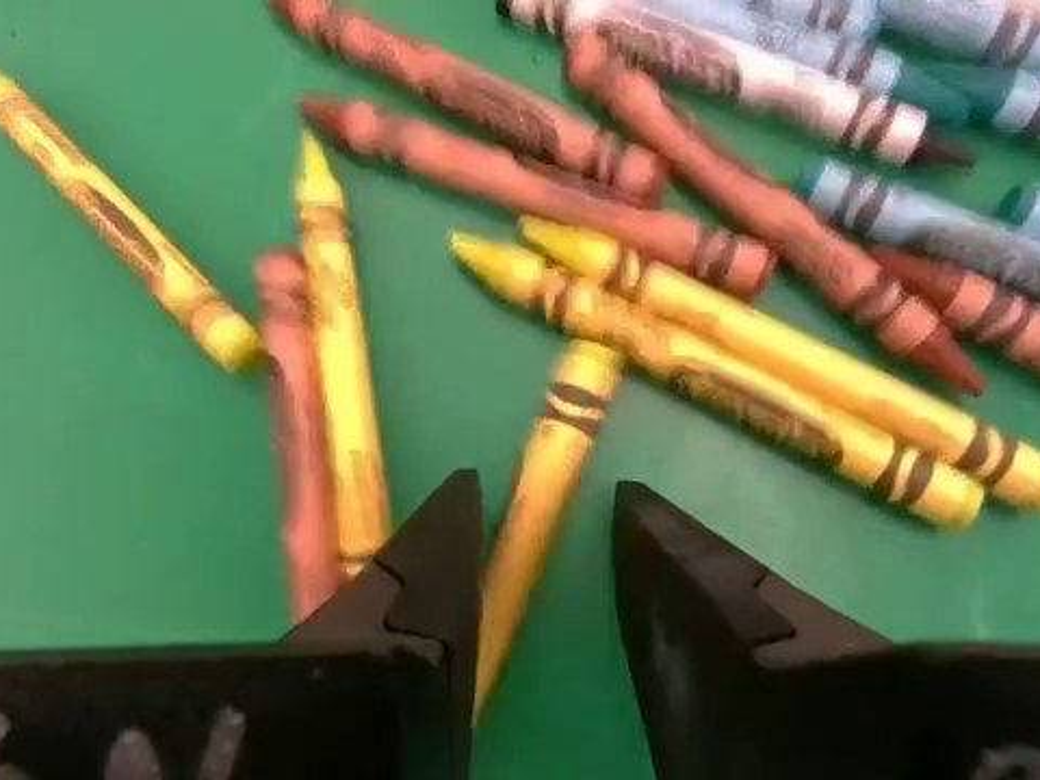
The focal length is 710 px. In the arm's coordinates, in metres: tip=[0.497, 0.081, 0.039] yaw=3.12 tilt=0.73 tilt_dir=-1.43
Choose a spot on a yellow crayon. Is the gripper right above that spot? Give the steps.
Yellow crayon: pixel (538, 510)
Spot straight below the gripper: (551, 513)
Gap right in the image ≈ -0.002 m
Gap up in the image ≈ 0.001 m
Image right, in the arm's axes = (cos(yaw), sin(yaw)) = (cos(3.12), sin(3.12)) = (-1.000, 0.022)
Image up, in the arm's axes = (-sin(yaw), cos(yaw)) = (-0.022, -1.000)
Move = gap right × image right + gap up × image up = -0.002 × (-1.000, 0.022) + 0.001 × (-0.022, -1.000) = (0.002, -0.001) m
Target = tip + move = (0.497, 0.081) + (0.002, -0.001) = (0.499, 0.080) m
Length of the move = √(0.002² + (-0.001)²) = 0.002 m
Lined up (within 0.02 m)? 0.002 < 0.02, so yes
